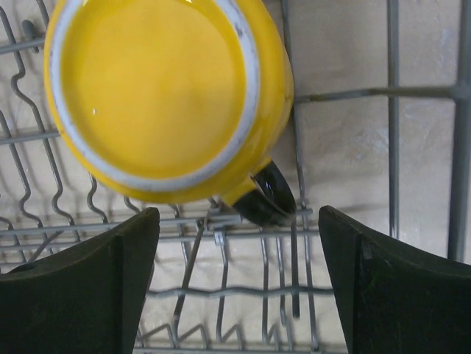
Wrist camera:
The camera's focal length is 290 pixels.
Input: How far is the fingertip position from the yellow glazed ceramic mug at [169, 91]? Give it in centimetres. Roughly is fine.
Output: 8 cm
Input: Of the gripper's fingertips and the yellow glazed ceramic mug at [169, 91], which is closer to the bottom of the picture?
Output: the gripper's fingertips
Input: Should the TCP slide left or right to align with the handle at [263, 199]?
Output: right
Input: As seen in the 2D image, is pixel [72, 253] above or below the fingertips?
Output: below
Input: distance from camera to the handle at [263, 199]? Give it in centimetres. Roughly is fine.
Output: 11 cm
